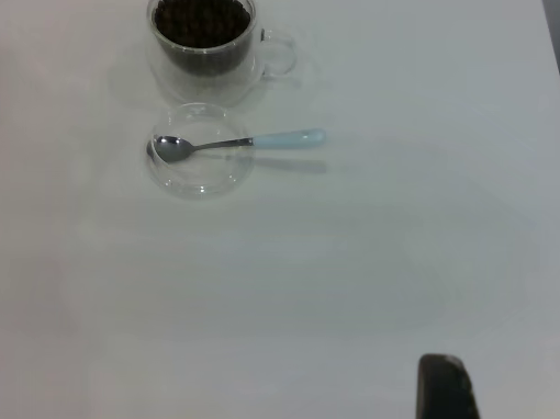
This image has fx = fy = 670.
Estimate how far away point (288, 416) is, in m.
0.454
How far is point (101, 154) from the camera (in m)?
0.549
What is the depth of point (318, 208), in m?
0.538
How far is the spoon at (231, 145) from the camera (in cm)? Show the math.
Physical size ≈ 14.0 cm
Endpoints: (155, 150), (323, 141)
Size in pixels = sqrt((323 - 155)^2 + (150 - 141)^2) = 168 px
Distance from the camera = focal length * physical size / size in pixels = 670 * 14.0 / 168 = 55.8 cm
